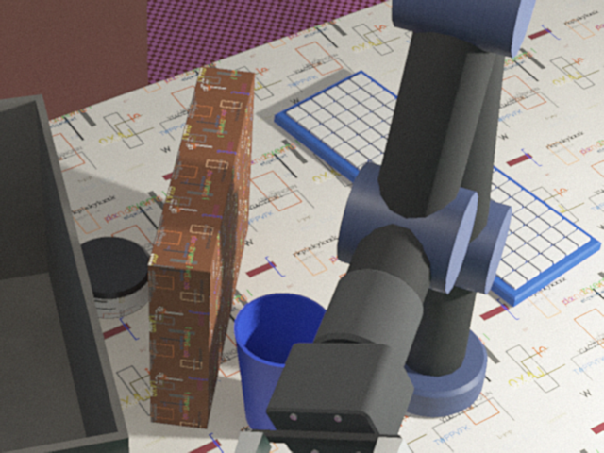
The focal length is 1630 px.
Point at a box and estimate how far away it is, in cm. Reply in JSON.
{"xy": [200, 248], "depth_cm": 134.6}
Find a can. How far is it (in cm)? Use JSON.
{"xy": [116, 275], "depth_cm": 155.2}
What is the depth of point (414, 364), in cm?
147.9
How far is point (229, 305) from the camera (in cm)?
154.7
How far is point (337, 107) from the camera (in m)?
1.781
